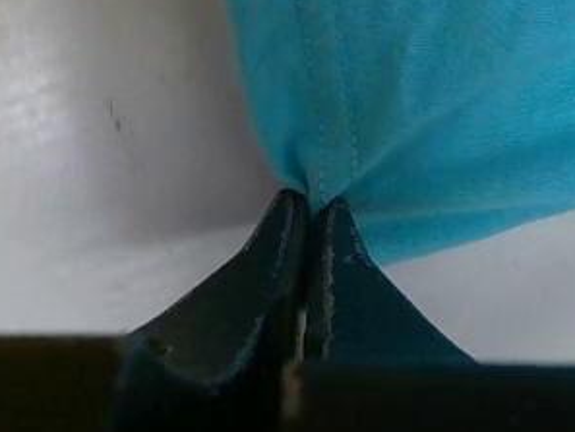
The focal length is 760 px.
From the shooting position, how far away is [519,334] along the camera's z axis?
0.187 metres

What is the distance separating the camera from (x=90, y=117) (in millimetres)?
135

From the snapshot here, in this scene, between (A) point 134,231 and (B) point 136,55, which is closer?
(B) point 136,55

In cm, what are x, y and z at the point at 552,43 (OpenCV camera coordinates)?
(4.8, -3.1, 13.1)

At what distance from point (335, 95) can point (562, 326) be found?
0.095 meters

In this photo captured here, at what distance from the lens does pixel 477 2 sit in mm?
126

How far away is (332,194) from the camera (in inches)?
5.61

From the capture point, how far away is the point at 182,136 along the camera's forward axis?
140 millimetres

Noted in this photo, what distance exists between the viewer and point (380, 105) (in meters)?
0.135

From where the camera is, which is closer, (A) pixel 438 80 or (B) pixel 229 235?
(A) pixel 438 80

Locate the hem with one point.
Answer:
(312,159)

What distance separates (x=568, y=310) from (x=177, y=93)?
0.366ft

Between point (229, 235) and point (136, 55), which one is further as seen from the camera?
point (229, 235)

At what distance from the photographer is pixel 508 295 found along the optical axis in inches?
7.04

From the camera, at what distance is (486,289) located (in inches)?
6.95

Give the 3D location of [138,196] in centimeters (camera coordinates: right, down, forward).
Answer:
(-2.8, -0.4, 14.6)

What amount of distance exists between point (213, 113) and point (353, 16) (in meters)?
0.031

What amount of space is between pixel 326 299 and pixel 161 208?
6.3 cm
